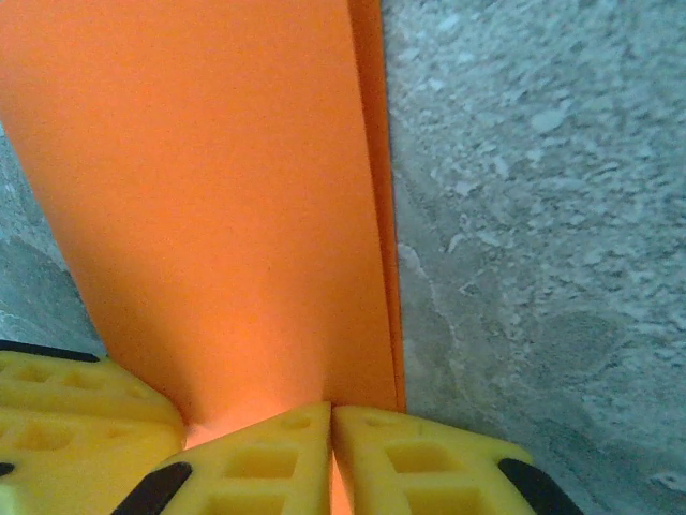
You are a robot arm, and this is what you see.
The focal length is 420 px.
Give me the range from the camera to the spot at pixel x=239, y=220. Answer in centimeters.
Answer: 8.2 cm
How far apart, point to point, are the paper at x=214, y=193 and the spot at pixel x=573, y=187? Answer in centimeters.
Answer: 6.2 cm
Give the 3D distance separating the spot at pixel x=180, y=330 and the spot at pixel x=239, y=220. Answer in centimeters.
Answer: 4.1 cm
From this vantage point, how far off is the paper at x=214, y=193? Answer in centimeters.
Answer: 8.2 cm
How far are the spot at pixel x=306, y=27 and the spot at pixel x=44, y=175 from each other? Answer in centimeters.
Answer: 8.6 cm
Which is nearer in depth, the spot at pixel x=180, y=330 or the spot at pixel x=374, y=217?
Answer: The spot at pixel x=374, y=217
